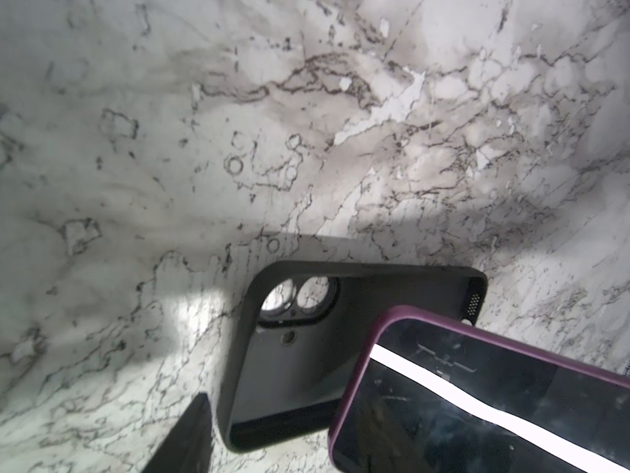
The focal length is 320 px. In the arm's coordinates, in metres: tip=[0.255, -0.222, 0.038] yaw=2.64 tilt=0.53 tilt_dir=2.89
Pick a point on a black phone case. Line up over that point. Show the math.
Black phone case: pixel (293, 351)
Going straight down, the gripper lands at: (240, 354)
Gap right in the picture ≈ 0.024 m
Gap up in the picture ≈ -0.010 m
Picture right, in the arm's axes = (cos(yaw), sin(yaw)) = (cos(2.64), sin(2.64)) = (-0.877, 0.481)
Picture up, in the arm's axes = (-sin(yaw), cos(yaw)) = (-0.481, -0.877)
Move = gap right · picture right + gap up · picture up = 0.024 · (-0.877, 0.481) + (-0.010) · (-0.481, -0.877) = (-0.016, 0.020) m
New position = tip + move = (0.255, -0.222) + (-0.016, 0.020) = (0.239, -0.202) m
Length of the move = √((-0.016)² + 0.020²) = 0.026 m
Lined up to begin with (within 0.02 m)? 0.026 ≥ 0.02, so no
